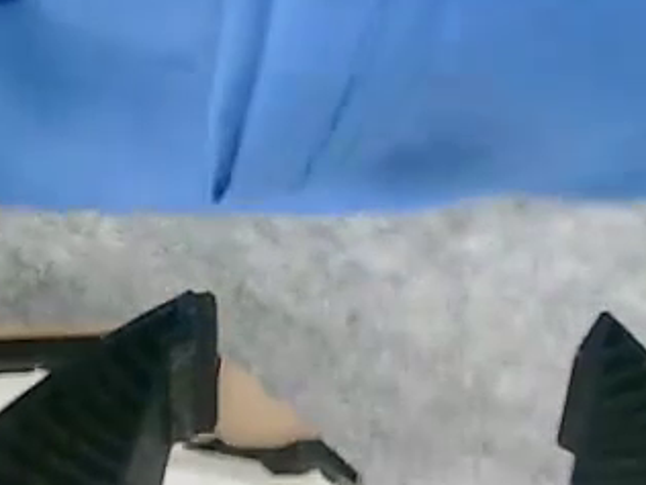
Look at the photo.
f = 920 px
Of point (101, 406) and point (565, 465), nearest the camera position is point (101, 406).
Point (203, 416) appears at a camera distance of 127 millimeters.
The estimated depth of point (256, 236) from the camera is 185 millimeters.
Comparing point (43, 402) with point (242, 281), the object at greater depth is point (242, 281).
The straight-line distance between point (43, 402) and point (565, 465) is 165 millimeters.
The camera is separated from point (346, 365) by 214 millimeters.
